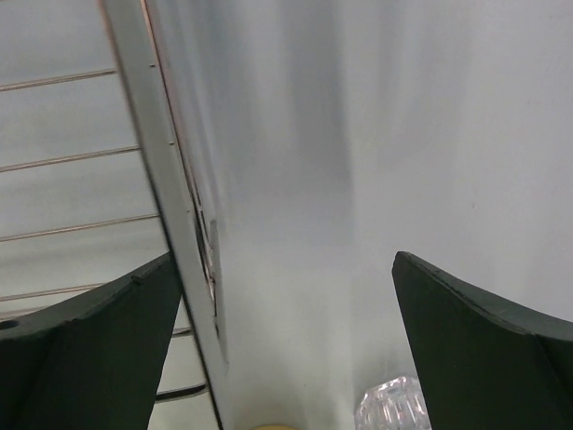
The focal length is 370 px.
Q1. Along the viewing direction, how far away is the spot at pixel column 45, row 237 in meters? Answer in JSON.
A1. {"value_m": 0.193}

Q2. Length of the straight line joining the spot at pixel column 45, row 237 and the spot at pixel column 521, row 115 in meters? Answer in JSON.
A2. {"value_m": 0.253}

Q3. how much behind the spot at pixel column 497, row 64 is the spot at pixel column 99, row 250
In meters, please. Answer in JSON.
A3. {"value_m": 0.030}

